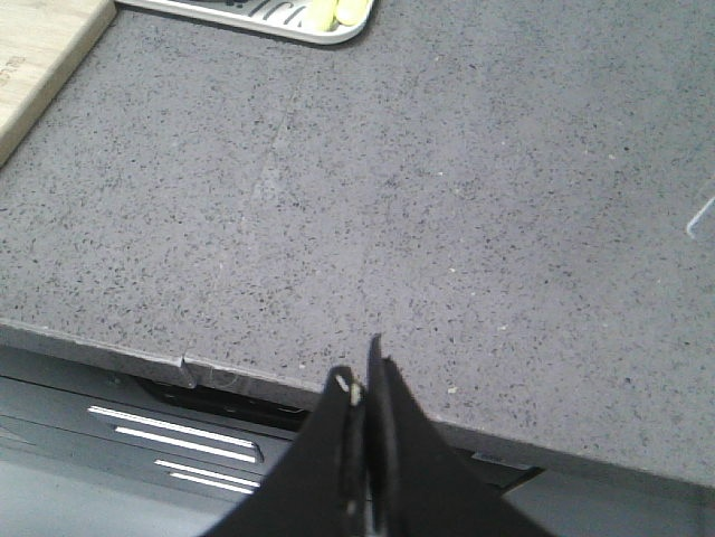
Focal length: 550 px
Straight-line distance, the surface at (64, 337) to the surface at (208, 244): 0.090 m.
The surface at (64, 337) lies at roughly 0.296 m from the camera.
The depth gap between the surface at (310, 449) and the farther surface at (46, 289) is 0.228 m.
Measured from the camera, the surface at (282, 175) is 0.358 m away.
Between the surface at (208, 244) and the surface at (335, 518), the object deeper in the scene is the surface at (208, 244).
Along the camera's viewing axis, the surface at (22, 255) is 0.320 m out.
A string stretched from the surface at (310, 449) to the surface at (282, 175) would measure 0.291 m.
